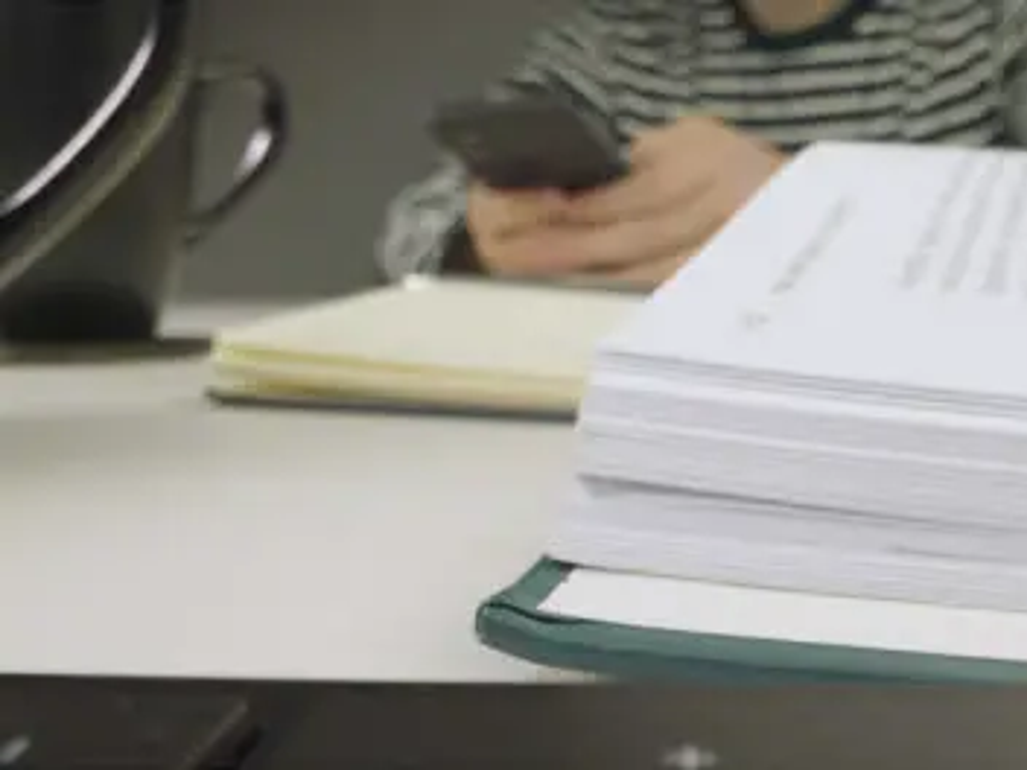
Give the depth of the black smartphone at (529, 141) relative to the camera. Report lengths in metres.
It's about 1.45 m away.
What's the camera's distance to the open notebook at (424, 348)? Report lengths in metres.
Maybe 1.11 m.
